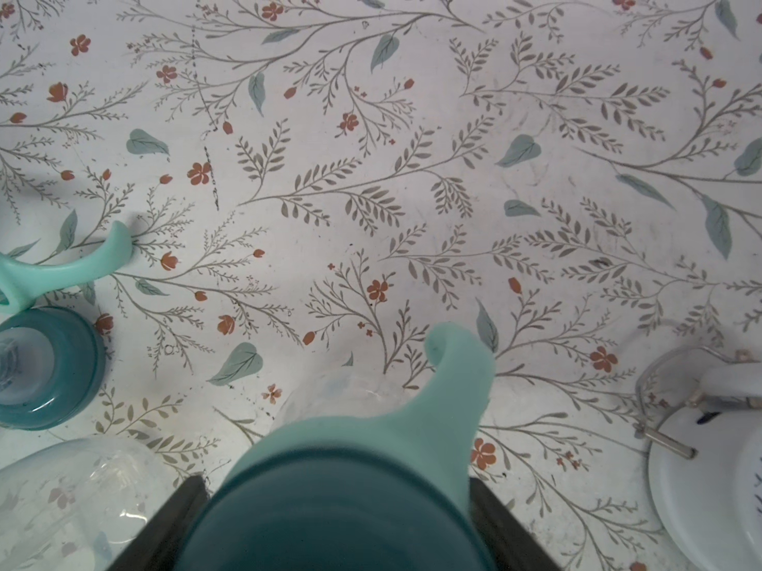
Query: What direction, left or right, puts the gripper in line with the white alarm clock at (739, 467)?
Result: Right.
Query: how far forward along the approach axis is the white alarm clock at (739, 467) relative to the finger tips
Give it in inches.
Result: 1.9 in.
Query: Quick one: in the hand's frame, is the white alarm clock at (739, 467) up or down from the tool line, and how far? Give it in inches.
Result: Down 1.7 in.
